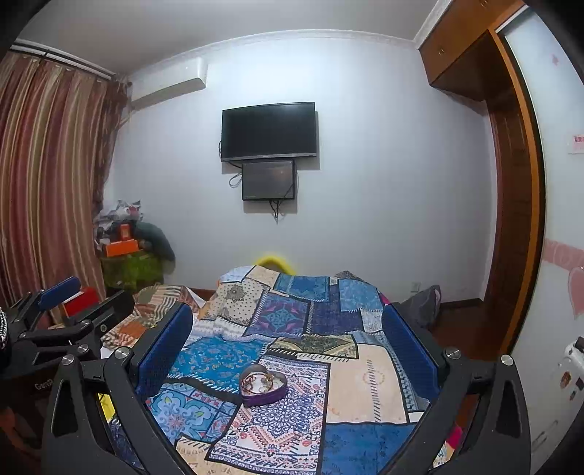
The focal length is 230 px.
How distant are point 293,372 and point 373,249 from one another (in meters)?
1.402

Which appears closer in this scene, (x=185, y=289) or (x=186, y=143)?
(x=185, y=289)

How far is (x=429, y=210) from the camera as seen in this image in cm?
154.6

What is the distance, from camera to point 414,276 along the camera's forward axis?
1.661 meters

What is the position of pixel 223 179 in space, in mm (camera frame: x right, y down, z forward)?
(-492, -496, 1726)

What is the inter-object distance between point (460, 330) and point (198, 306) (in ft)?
6.450

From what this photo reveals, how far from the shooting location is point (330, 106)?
1509 mm

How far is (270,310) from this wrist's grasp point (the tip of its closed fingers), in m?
0.764

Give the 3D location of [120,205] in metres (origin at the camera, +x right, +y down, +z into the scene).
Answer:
(-1.486, -0.324, 1.637)

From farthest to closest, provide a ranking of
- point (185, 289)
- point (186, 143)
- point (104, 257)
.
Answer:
1. point (186, 143)
2. point (104, 257)
3. point (185, 289)

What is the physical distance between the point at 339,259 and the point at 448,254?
101.2 centimetres

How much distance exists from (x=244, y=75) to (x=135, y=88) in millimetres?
1195

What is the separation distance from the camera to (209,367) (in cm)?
45.3

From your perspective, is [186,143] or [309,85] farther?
[186,143]

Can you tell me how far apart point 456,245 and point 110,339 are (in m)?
2.444

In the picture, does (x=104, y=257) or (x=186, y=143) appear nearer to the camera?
(x=104, y=257)

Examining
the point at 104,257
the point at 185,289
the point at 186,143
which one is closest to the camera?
the point at 185,289

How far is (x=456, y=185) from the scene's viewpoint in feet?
4.806

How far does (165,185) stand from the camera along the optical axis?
1799 millimetres

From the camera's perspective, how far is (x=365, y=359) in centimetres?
50.5

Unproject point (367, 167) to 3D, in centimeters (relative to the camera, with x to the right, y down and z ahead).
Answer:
(62.7, -56.0, 156.2)

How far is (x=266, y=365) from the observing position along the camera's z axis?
1.578ft

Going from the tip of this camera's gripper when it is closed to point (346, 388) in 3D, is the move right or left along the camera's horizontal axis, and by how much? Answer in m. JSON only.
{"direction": "right", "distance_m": 0.134}

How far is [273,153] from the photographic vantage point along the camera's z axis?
1.573 meters

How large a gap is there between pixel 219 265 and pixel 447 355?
1.904 metres

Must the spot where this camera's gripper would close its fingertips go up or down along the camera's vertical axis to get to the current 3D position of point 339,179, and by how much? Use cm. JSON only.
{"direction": "up", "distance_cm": 50.2}

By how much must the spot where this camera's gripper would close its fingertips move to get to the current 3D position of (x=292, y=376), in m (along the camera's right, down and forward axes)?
(0.018, 0.272, 0.320)
